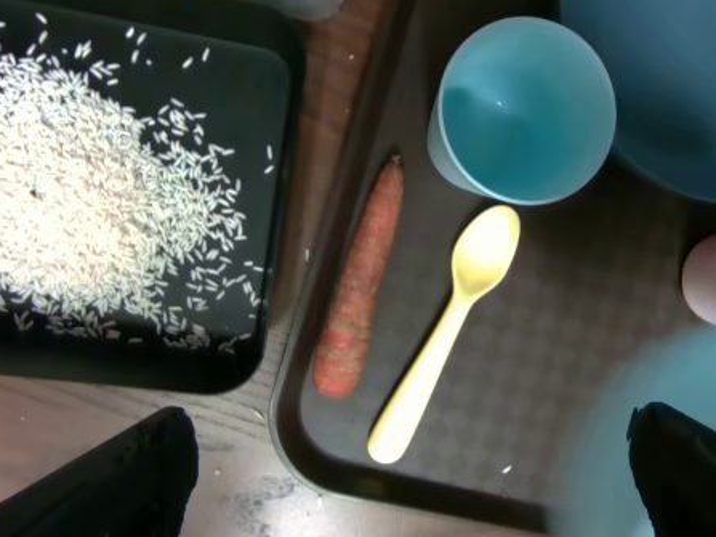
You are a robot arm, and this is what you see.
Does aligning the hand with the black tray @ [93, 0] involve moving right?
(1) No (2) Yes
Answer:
(1) No
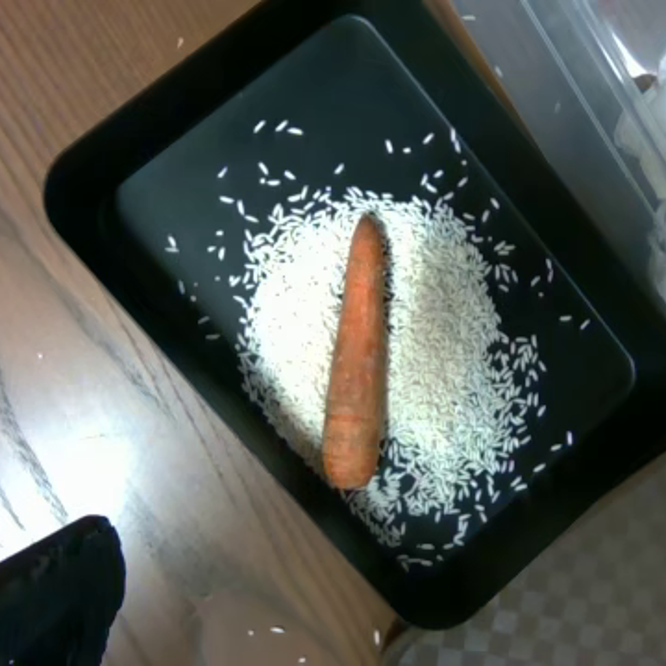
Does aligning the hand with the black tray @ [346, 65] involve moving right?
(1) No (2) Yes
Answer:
(1) No
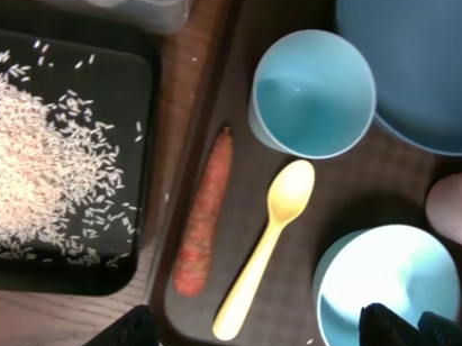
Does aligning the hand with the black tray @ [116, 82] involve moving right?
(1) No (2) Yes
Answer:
(1) No
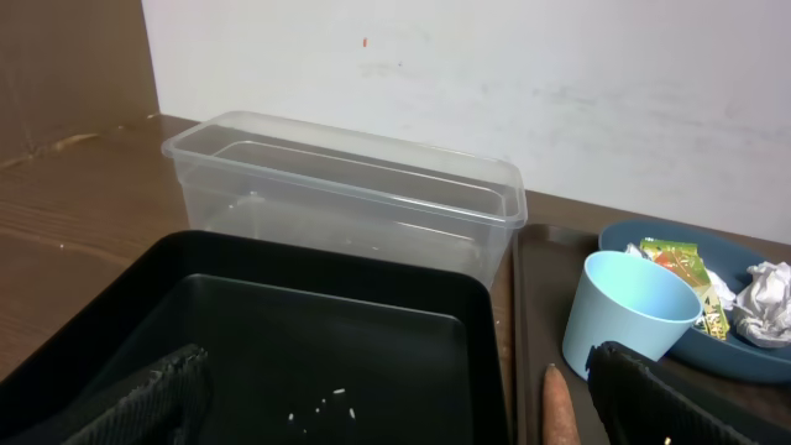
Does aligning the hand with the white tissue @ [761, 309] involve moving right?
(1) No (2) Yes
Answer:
(2) Yes
